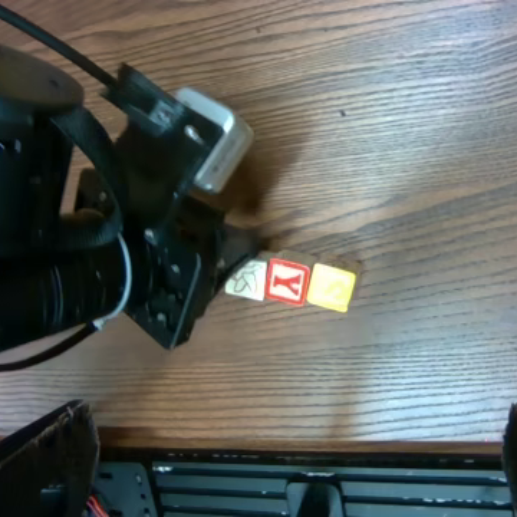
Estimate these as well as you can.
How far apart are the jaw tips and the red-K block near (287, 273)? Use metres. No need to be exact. 0.23 m
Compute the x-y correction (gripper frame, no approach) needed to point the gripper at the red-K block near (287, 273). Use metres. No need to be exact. 0.01 m left, then 0.07 m down
